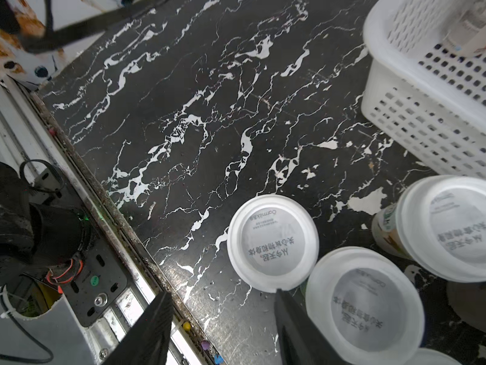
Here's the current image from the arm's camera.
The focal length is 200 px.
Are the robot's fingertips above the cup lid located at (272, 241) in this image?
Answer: no
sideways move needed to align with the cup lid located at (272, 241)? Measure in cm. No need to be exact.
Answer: right 4 cm
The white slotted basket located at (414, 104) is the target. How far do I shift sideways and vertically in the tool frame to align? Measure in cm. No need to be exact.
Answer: right 16 cm / up 7 cm
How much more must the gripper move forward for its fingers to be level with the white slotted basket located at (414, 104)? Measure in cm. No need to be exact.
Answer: 12 cm
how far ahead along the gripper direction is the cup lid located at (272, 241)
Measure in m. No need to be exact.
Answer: 0.07 m
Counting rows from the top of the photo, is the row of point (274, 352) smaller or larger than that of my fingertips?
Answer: larger
